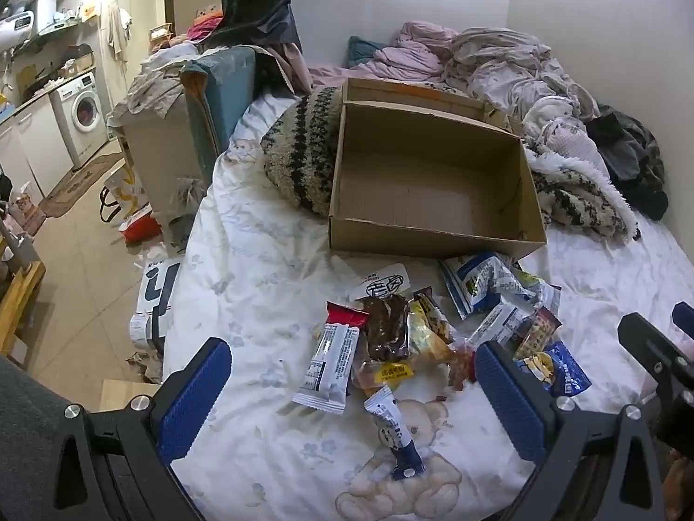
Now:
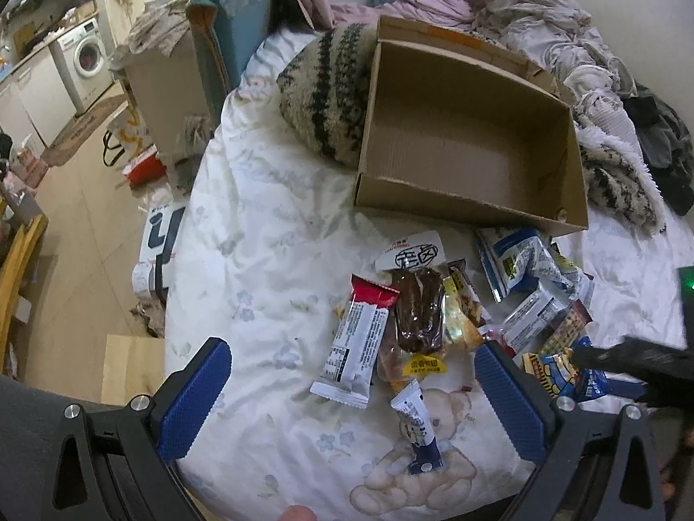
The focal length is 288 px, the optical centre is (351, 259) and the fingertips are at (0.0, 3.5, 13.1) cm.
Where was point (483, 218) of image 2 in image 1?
[446, 250]
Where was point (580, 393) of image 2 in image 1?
[559, 391]
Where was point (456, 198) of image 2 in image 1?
[414, 230]
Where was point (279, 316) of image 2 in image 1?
[265, 343]
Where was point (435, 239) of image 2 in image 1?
[400, 270]
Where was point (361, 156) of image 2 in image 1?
[331, 203]
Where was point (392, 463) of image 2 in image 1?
[374, 470]
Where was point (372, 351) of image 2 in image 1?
[345, 363]
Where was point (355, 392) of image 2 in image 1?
[332, 400]
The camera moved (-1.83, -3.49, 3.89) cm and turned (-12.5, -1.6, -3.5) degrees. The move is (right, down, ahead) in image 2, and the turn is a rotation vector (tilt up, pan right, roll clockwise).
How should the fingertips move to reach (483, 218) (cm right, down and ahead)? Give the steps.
Same point in image 1: (446, 250)
Lens distortion: too large to triangulate
Depth ≈ 29.4 cm
Right of the camera ≈ 14.6 cm
Down from the camera ≈ -4.4 cm
Offset = (right, down, depth) - fingertips = (14.6, -4.4, 29.4) - (0.0, 3.5, 13.1) = (14.6, -7.9, 16.3) cm
Would closing now pinch that exact spot? no
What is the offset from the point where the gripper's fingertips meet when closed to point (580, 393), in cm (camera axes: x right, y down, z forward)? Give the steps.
Same point in image 1: (559, 391)
Lens distortion: too large to triangulate
Depth ≈ 19.5 cm
Right of the camera ≈ 23.0 cm
Down from the camera ≈ 13.5 cm
Offset = (right, down, depth) - fingertips = (23.0, 13.5, 19.5) - (0.0, 3.5, 13.1) = (23.0, 10.0, 6.4) cm
Would closing now pinch that exact spot? no
